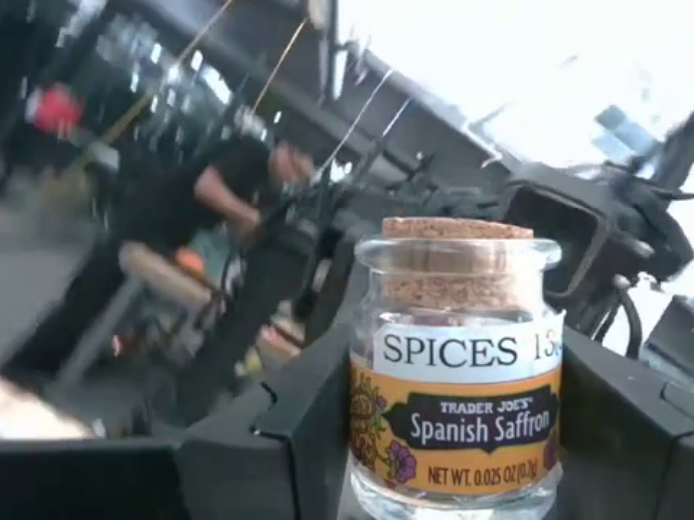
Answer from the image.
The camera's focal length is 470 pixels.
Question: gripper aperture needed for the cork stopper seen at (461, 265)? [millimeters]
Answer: 14 millimetres

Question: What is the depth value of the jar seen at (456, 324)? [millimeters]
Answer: 71 millimetres

